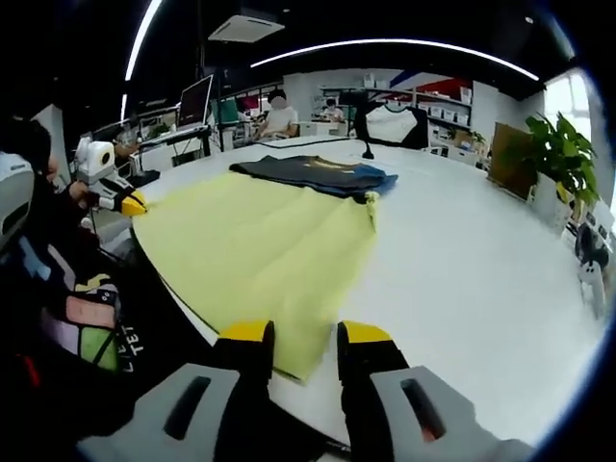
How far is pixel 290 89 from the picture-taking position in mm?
5479

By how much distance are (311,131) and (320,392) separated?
149.00 inches

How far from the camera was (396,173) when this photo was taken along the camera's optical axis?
1.460 ft

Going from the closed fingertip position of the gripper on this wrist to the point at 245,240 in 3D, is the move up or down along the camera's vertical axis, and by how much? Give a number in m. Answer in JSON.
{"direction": "up", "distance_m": 0.045}

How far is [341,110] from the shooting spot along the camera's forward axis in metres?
3.930

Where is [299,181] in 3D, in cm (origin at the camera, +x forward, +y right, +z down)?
(35.0, -1.1, -8.6)

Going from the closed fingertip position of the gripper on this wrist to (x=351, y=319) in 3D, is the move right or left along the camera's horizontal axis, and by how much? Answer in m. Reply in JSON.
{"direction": "right", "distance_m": 0.020}

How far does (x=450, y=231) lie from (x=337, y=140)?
885 millimetres

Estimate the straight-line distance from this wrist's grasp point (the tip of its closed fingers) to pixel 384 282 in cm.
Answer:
6.2

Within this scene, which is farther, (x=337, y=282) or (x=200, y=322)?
(x=337, y=282)

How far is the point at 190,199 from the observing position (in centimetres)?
30.3

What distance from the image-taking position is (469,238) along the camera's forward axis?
207 mm

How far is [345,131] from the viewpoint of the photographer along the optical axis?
12.805 ft

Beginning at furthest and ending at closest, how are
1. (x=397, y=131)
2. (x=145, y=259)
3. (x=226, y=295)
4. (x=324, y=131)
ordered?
1. (x=324, y=131)
2. (x=397, y=131)
3. (x=145, y=259)
4. (x=226, y=295)

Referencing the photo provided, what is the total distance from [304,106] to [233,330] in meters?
6.630

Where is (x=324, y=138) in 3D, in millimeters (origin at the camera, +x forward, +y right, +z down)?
(1055, 106, -517)

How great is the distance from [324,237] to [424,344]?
0.138 metres

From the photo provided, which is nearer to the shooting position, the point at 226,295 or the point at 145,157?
the point at 226,295

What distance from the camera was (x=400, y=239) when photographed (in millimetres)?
208

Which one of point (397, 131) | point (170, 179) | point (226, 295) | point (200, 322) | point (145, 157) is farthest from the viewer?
point (145, 157)

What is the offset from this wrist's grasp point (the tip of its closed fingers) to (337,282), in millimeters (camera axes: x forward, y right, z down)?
(26, 13, -15)

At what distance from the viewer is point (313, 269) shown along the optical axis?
0.545 ft

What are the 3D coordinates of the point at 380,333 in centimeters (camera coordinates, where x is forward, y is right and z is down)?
(8.6, 3.7, 5.1)

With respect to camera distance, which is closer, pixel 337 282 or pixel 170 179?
pixel 337 282

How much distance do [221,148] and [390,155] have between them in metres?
1.764

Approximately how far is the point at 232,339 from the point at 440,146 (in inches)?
120.60

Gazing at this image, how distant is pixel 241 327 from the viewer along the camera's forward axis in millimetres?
92
